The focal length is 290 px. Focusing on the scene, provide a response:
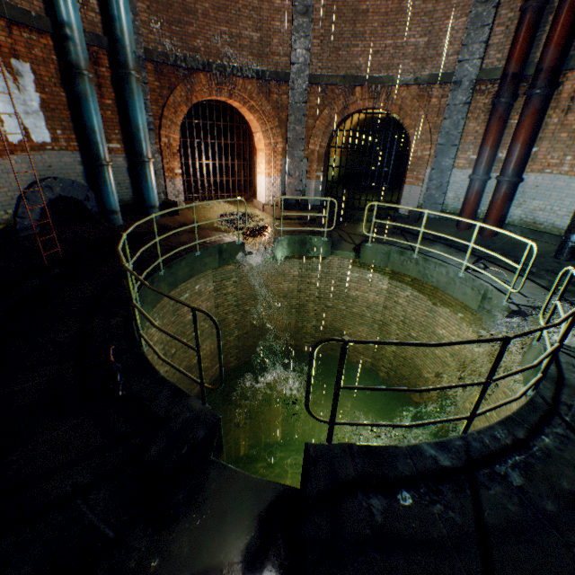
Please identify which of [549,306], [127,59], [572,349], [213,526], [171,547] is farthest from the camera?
[127,59]

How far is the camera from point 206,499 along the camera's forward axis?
268 cm

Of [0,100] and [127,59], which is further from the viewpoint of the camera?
[127,59]

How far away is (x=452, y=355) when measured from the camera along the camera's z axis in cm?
799

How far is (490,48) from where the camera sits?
8469 mm

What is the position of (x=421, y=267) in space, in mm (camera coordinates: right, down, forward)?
(3829, -576, 8195)

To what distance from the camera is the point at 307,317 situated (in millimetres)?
11148

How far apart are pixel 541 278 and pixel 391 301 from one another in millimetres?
3830

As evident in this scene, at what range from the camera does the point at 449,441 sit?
2.91 meters

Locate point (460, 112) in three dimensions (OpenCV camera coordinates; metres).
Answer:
(5.56, -5.62, 9.24)

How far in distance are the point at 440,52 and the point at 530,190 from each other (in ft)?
17.1

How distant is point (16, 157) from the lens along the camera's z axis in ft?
21.1

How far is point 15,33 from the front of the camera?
6074 millimetres

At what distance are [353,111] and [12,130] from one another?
1010 centimetres

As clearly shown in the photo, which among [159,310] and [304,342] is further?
[304,342]

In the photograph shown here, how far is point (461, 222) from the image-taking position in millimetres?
9727

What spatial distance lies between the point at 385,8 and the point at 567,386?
11782 millimetres

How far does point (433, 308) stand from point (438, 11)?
9.17 meters

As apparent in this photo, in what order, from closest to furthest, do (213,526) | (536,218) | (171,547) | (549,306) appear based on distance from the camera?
1. (171,547)
2. (213,526)
3. (549,306)
4. (536,218)

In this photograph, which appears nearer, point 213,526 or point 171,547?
point 171,547

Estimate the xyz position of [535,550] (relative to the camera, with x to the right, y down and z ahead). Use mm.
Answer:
(1835, 1948, 2131)

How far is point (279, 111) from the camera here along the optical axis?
35.3 feet

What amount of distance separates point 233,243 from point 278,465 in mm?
10939
